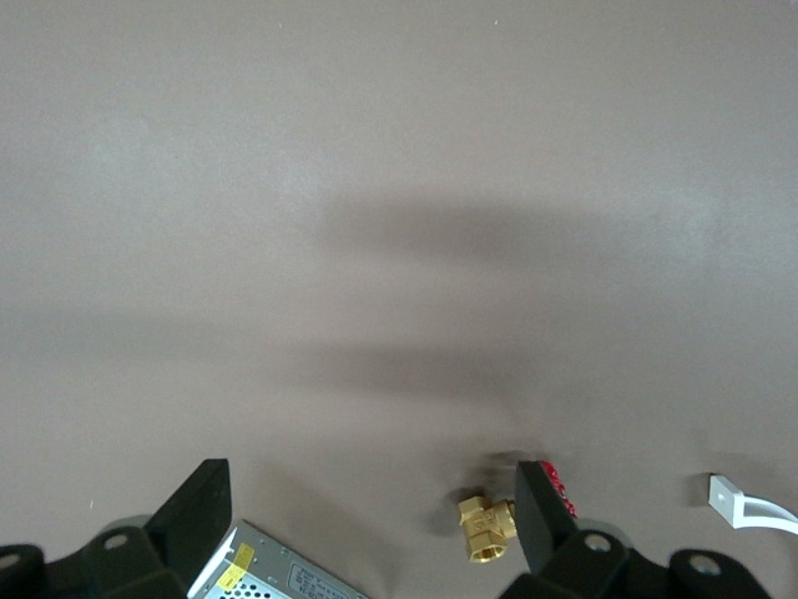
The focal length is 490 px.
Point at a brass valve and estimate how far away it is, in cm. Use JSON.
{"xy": [489, 525], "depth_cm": 31.2}
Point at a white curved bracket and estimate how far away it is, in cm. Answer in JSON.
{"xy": [749, 507], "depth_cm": 33.7}
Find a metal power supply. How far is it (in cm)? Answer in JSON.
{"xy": [281, 570], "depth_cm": 31.7}
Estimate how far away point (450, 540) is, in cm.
34.5
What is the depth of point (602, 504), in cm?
34.5
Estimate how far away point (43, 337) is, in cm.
30.1
